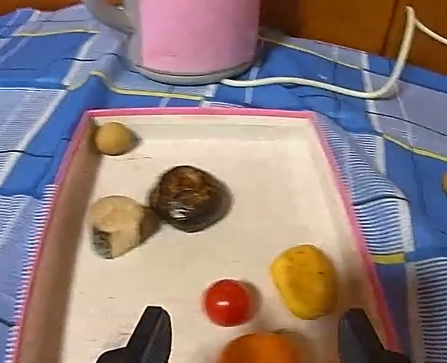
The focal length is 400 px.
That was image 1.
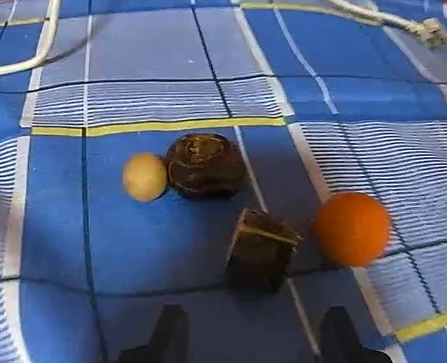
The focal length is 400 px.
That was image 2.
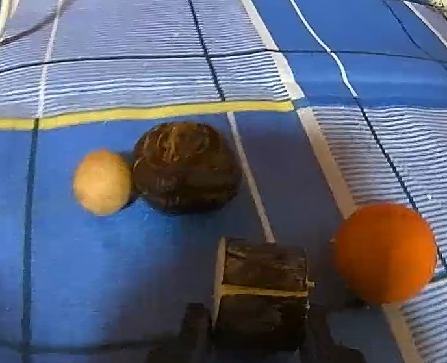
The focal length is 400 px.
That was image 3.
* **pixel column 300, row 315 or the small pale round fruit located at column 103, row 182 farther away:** the small pale round fruit located at column 103, row 182
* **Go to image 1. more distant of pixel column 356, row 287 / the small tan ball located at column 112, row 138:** the small tan ball located at column 112, row 138
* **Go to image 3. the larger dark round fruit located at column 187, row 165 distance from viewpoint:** 150 mm
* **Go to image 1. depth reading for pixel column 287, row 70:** 436 mm
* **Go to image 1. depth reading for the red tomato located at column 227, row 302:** 201 mm
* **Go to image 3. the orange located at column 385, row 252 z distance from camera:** 128 mm
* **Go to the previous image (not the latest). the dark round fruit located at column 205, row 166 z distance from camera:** 207 mm
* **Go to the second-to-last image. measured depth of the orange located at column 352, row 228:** 186 mm
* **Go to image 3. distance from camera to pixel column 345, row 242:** 136 mm
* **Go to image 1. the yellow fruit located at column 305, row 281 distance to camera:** 213 mm
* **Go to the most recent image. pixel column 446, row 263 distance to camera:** 160 mm
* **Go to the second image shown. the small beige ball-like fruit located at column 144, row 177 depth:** 199 mm
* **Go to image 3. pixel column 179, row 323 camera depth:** 132 mm
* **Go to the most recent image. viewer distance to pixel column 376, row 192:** 181 mm
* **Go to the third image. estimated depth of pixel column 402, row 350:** 133 mm
